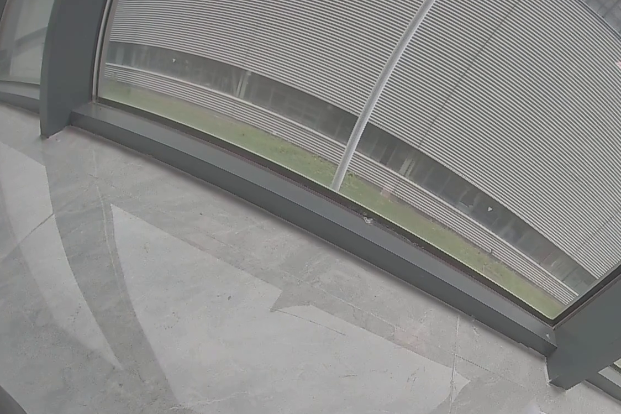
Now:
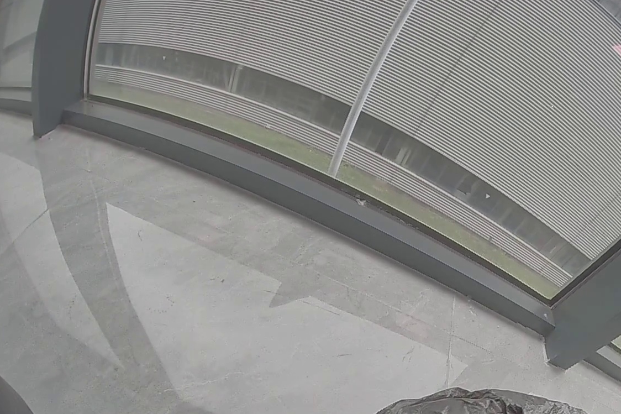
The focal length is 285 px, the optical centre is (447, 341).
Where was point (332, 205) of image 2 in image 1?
[339, 223]
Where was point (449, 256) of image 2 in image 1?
[454, 276]
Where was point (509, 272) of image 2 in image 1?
[512, 293]
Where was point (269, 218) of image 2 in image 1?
[276, 233]
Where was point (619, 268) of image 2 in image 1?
out of view
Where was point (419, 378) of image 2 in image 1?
[423, 400]
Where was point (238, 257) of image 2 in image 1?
[245, 274]
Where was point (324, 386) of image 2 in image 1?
[329, 407]
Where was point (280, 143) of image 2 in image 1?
[289, 158]
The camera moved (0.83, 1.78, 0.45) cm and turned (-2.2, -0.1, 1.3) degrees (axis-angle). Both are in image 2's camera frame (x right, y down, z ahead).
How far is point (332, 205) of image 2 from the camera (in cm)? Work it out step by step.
Same point in image 1: (339, 223)
Lens distortion: too large to triangulate
Depth by eye ~ 46.6 cm
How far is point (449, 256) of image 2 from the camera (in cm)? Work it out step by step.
Same point in image 1: (454, 276)
Lens distortion: small
Without the rotation = (454, 276) rotated by (2.2, 0.1, -1.3) degrees = (453, 264)
Shift in y = 264 - 256 = 8 px, too small to triangulate
Depth by eye ~ 57.1 cm
